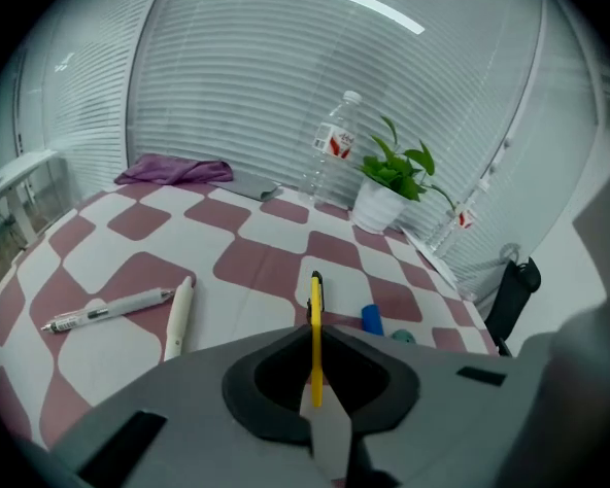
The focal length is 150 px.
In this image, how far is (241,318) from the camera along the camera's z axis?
11.4 cm

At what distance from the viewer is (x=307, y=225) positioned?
0.256 meters

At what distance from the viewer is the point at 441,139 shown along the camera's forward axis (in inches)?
10.90

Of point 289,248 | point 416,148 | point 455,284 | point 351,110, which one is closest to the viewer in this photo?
point 289,248

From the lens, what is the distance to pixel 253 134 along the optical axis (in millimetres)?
318

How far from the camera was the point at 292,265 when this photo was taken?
0.583ft

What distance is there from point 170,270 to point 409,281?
32.1 cm

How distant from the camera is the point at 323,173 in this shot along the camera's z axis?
0.935 ft

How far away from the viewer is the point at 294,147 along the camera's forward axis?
337 mm

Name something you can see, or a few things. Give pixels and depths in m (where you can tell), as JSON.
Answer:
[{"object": "yellow pen", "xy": [315, 302]}, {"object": "white marker", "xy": [176, 317], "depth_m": 0.087}, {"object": "purple cloth", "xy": [174, 170]}, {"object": "potted plant", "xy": [397, 172], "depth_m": 0.223}, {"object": "slim click pen", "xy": [108, 308]}, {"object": "blue pen", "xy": [372, 319], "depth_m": 0.132}]

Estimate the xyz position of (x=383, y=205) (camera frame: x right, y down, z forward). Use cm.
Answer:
(14.5, -7.3, 26.3)

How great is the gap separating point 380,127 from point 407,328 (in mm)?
404

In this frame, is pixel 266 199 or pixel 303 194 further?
pixel 303 194

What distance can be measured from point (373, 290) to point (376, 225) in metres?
0.163

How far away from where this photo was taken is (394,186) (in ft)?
0.823

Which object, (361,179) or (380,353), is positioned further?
(361,179)

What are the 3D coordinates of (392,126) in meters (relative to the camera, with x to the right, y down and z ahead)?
(0.171, -0.240, 0.243)

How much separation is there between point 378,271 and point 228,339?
0.210 meters
